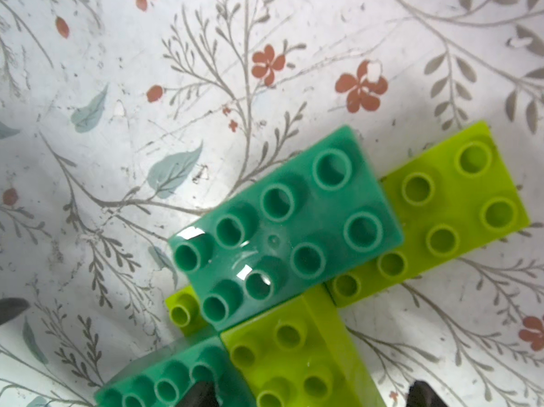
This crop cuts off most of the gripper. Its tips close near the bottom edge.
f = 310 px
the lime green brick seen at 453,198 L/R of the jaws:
right
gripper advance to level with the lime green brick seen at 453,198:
1.6 centimetres
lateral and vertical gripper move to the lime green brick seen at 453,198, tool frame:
3.8 centimetres to the right; 5.7 centimetres up
